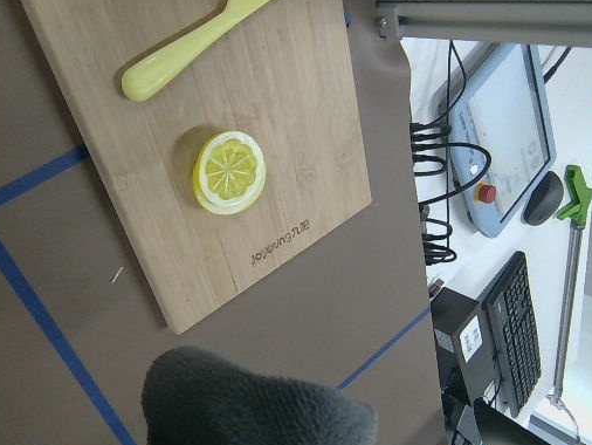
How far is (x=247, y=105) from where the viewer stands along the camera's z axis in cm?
41.8

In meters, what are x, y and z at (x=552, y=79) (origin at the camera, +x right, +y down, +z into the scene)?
(0.439, -0.245, 0.964)

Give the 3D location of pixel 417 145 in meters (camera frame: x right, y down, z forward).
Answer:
(0.151, -0.096, 0.696)

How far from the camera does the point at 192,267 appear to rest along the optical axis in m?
0.428

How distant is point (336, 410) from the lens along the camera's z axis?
141 millimetres

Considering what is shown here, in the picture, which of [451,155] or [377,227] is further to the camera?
[451,155]

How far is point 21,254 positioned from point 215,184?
0.140 metres

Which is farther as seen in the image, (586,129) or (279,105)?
(586,129)

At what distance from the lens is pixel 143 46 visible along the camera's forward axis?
351 millimetres

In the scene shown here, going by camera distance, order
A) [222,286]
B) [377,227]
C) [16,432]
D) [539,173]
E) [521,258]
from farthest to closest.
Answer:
[521,258] → [539,173] → [377,227] → [222,286] → [16,432]

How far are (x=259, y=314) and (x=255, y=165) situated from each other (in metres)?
0.166

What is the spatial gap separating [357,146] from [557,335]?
3.554 feet

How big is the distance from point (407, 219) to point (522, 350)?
2.327 feet

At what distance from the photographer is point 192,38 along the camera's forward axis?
1.200ft

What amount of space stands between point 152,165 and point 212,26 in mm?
103

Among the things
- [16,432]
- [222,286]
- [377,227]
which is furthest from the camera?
[377,227]

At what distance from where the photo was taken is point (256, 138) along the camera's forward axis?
1.421ft

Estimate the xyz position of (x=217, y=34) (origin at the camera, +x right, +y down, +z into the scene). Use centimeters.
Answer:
(-5.5, -12.9, 37.7)

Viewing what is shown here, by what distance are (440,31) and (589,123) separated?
2.633 ft

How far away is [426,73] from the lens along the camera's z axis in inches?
29.00

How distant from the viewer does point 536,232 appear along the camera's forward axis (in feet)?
3.592

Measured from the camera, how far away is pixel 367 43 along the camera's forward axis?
1.640 feet

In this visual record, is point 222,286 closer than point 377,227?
Yes
